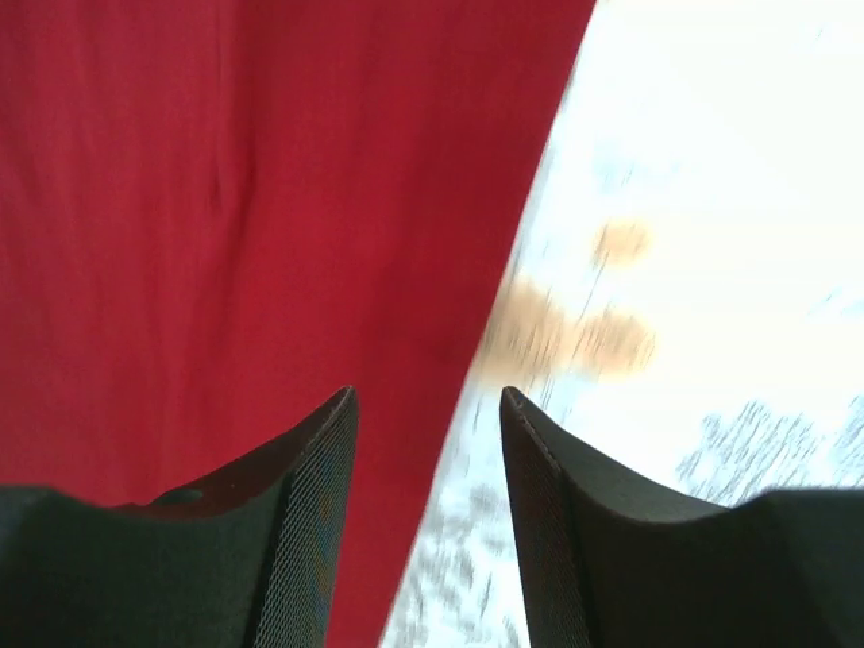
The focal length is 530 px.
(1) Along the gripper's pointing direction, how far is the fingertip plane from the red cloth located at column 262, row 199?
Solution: Something like 0.088 meters.
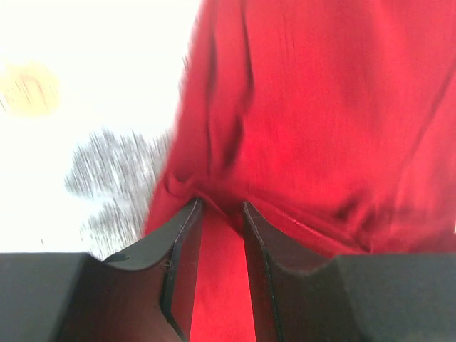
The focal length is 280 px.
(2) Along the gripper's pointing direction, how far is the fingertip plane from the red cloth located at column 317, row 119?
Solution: Something like 0.039 meters.
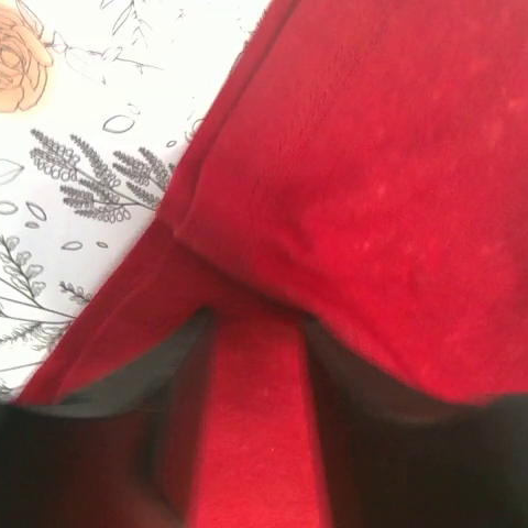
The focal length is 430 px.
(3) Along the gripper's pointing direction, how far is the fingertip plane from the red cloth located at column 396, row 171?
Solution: Something like 0.032 meters.
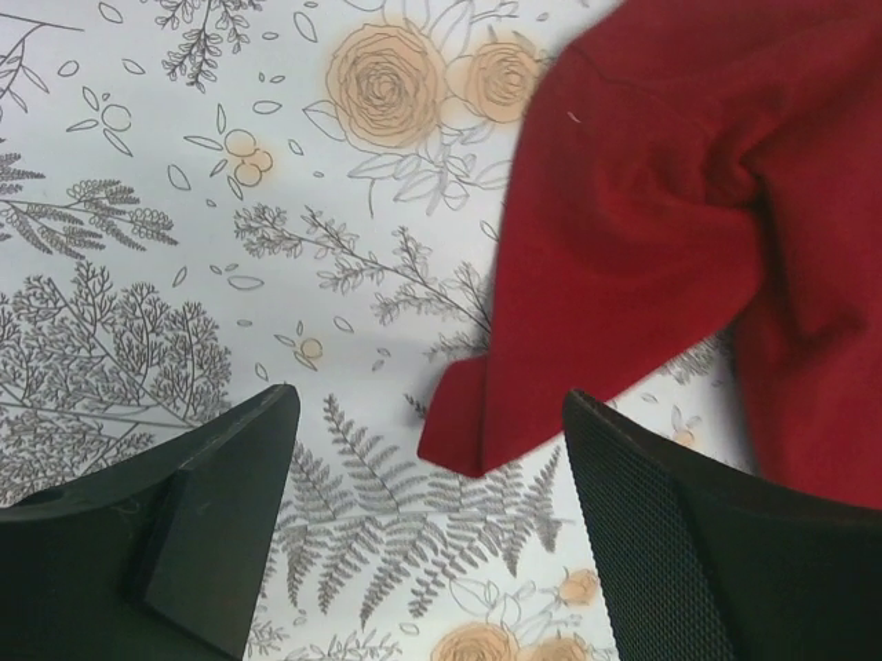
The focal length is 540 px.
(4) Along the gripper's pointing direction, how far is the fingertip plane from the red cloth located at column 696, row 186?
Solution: Something like 0.080 meters.
